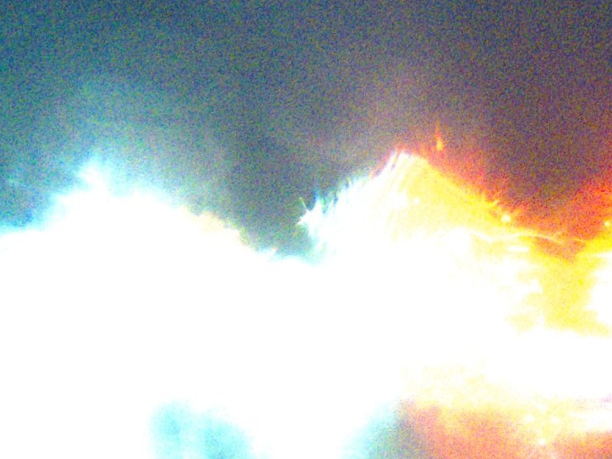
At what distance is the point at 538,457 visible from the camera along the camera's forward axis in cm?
1275

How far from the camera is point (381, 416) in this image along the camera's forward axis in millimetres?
17463

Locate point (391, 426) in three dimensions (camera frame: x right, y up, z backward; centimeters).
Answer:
(107, -234, -1694)

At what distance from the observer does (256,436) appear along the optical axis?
1522 centimetres

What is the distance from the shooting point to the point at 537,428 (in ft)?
41.1

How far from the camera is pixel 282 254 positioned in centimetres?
7307

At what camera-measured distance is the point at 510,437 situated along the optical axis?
41.8 feet

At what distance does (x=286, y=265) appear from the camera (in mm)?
73310

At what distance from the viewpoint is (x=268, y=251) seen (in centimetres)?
7336

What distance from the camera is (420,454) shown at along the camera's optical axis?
13.7 meters

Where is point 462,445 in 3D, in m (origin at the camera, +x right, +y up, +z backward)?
(1.71, -2.25, -14.79)

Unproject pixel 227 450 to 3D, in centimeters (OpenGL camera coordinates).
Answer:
(-80, -216, -1405)
